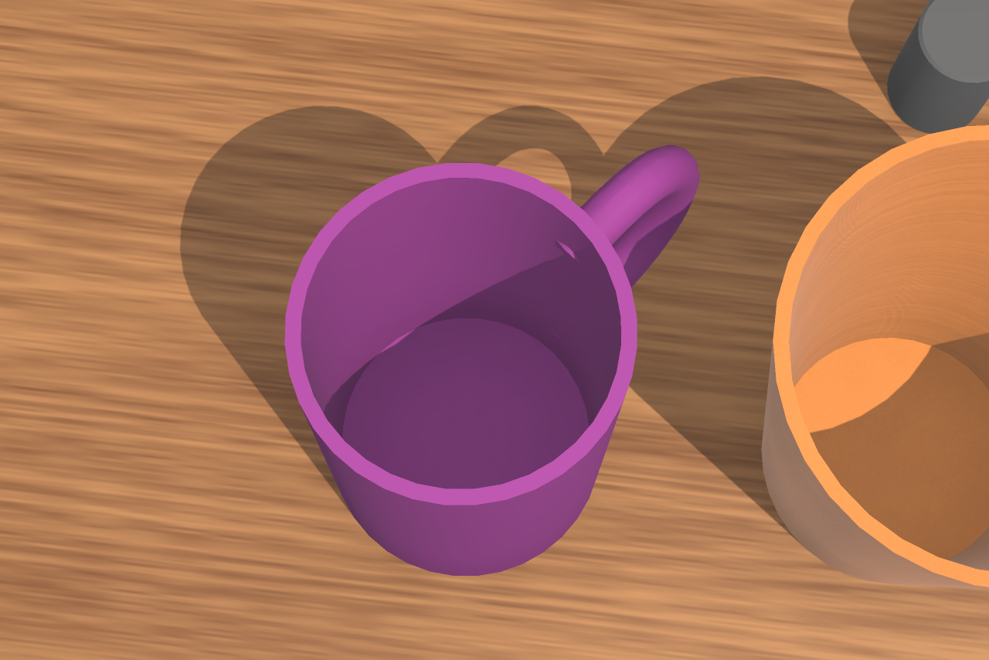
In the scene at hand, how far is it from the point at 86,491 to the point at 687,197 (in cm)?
16.5

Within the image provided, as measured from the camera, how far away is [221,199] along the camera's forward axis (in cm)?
48.7

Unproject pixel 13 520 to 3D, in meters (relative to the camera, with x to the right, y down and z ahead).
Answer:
(-0.116, 0.046, 0.468)

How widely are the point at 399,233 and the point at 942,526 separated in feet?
0.524

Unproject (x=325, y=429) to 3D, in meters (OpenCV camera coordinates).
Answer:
(-0.031, 0.018, 0.357)

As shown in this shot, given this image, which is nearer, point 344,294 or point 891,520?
point 344,294

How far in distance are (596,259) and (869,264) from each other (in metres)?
0.082

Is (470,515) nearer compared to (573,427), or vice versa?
(470,515)

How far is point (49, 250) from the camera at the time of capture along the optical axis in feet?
1.587

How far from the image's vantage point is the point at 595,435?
357 mm

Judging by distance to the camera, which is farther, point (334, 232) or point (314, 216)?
point (314, 216)

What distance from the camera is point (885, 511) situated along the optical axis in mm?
465

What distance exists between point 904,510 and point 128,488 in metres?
0.188

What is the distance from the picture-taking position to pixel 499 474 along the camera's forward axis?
1.532ft

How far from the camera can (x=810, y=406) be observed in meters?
0.471

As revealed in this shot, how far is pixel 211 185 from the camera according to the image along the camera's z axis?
0.488 metres

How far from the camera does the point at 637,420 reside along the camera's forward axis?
47.4cm
